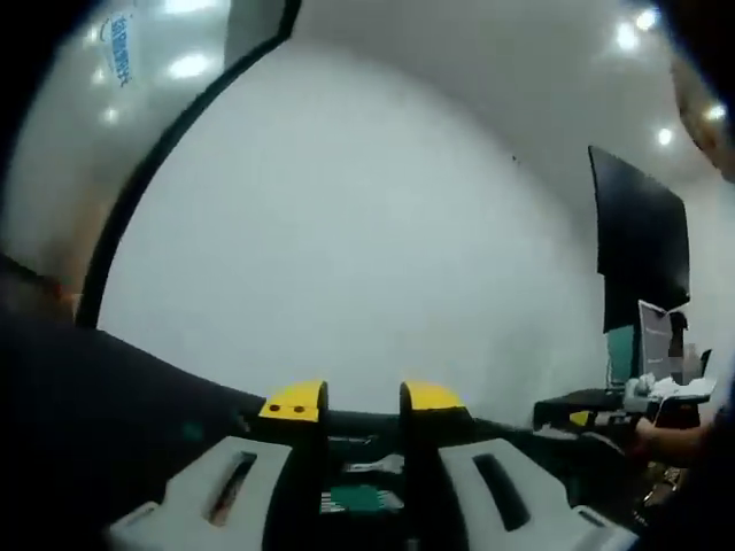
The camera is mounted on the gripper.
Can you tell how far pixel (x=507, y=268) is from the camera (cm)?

In camera coordinates, pixel (x=507, y=268) has a depth of 103.9 centimeters.

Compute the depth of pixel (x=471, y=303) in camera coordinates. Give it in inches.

In camera coordinates, pixel (x=471, y=303) has a depth of 34.9 inches.

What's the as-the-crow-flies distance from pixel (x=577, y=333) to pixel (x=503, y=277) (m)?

In the real scene, pixel (x=577, y=333) and pixel (x=503, y=277) are separated by 1.196 meters, point to point.

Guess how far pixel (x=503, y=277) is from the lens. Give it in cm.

In camera coordinates, pixel (x=503, y=277) has a depth of 101.4 centimeters.

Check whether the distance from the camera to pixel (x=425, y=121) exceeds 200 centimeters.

No.

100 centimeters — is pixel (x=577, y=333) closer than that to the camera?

No.

